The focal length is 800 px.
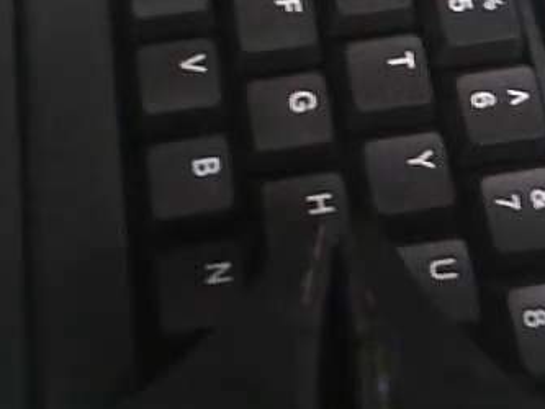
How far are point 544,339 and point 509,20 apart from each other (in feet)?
0.187

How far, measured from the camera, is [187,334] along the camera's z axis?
5.44 inches

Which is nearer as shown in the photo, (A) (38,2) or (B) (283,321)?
(B) (283,321)

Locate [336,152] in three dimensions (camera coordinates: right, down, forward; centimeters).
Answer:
(1.1, -0.9, 14.3)

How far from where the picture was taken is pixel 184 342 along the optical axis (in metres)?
0.138

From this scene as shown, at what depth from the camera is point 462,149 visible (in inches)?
5.56

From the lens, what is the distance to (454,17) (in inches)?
5.72

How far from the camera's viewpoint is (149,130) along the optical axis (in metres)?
0.146

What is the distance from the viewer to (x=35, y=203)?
0.146 meters

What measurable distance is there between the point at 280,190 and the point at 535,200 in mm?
44

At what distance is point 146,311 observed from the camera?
0.459 ft

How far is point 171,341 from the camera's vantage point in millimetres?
138

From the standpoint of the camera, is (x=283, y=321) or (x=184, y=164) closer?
(x=283, y=321)

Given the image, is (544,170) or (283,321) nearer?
(283,321)

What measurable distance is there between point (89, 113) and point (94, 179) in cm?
1.2

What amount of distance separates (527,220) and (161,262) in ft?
0.206

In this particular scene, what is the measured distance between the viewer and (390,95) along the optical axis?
14.3 centimetres

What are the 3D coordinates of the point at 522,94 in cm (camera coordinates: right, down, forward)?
(4.5, -2.0, 14.2)

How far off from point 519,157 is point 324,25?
0.043 m

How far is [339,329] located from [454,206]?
4.3 cm

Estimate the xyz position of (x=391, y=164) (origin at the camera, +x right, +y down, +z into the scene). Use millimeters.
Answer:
(21, -7, 141)
